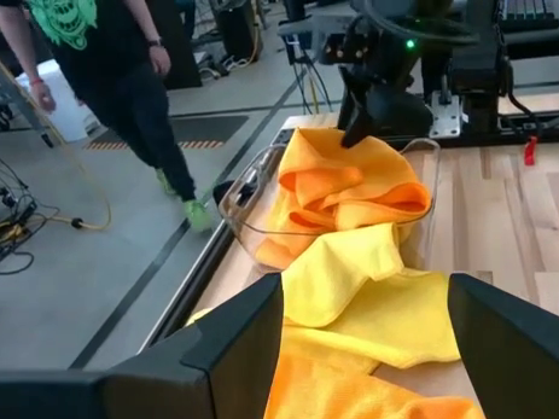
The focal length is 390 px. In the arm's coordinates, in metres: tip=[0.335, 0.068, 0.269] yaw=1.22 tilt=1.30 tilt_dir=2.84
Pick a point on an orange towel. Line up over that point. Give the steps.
Orange towel: at (326, 400)
Going straight down, the gripper lands: below the image
Offset right in the image ~ -0.066 m
Offset up in the image ~ 0.114 m
Image right, in the arm's axes = (cos(yaw), sin(yaw)) = (cos(1.22), sin(1.22)) = (0.344, 0.939)
Image up, in the arm's axes = (-sin(yaw), cos(yaw)) = (-0.939, 0.344)
Move = offset right * image right + offset up * image up = -0.066 * (0.344, 0.939) + 0.114 * (-0.939, 0.344) = (-0.130, -0.023) m
New position = tip + move = (0.335, 0.068) + (-0.130, -0.023) = (0.205, 0.045) m
Distance to move = sqrt((-0.130)**2 + (-0.023)**2) = 0.132 m
Lined up already (within 0.02 m)? 0.132 >= 0.02, so no
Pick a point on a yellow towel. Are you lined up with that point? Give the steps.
Yellow towel: at (367, 314)
Going straight down, the gripper lands: below the image
Offset right in the image ~ -0.022 m
Offset up in the image ~ 0.211 m
Image right, in the arm's axes = (cos(yaw), sin(yaw)) = (cos(1.22), sin(1.22)) = (0.344, 0.939)
Image up, in the arm's axes = (-sin(yaw), cos(yaw)) = (-0.939, 0.344)
Move = offset right * image right + offset up * image up = -0.022 * (0.344, 0.939) + 0.211 * (-0.939, 0.344) = (-0.206, 0.052) m
New position = tip + move = (0.335, 0.068) + (-0.206, 0.052) = (0.129, 0.120) m
Distance to move = sqrt((-0.206)**2 + 0.052**2) = 0.212 m
Lined up (within 0.02 m)? 0.212 >= 0.02, so no
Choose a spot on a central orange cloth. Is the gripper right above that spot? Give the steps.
Central orange cloth: at (350, 188)
Going straight down, the gripper lands: below the image
Offset right in the image ~ -0.019 m
Offset up in the image ~ 0.309 m
Image right, in the arm's axes = (cos(yaw), sin(yaw)) = (cos(1.22), sin(1.22)) = (0.344, 0.939)
Image up, in the arm's axes = (-sin(yaw), cos(yaw)) = (-0.939, 0.344)
Move = offset right * image right + offset up * image up = -0.019 * (0.344, 0.939) + 0.309 * (-0.939, 0.344) = (-0.297, 0.088) m
New position = tip + move = (0.335, 0.068) + (-0.297, 0.088) = (0.038, 0.156) m
Distance to move = sqrt((-0.297)**2 + 0.088**2) = 0.310 m
Lined up (within 0.02 m)? 0.310 >= 0.02, so no
